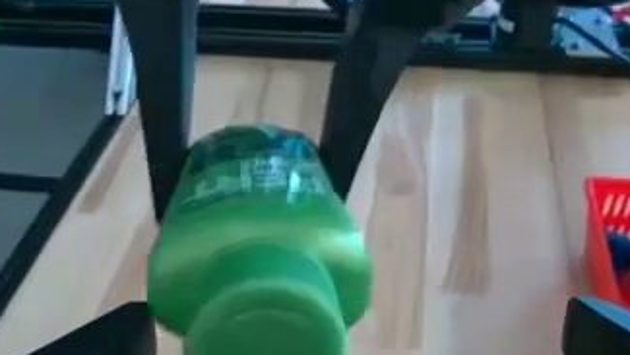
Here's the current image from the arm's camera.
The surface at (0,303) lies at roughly 16.4 inches from the camera.
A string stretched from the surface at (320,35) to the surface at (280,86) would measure 3.0 inches.
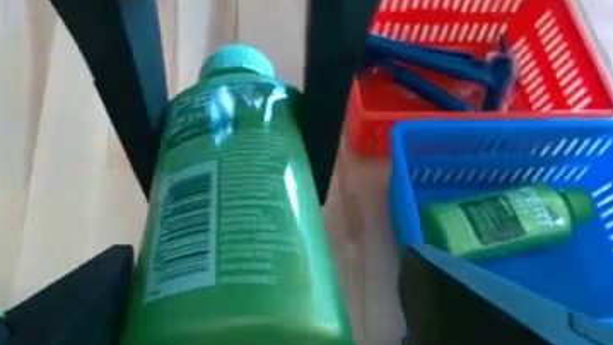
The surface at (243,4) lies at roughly 16.3 inches from the camera.
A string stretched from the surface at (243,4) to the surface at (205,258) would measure 14.0 inches.
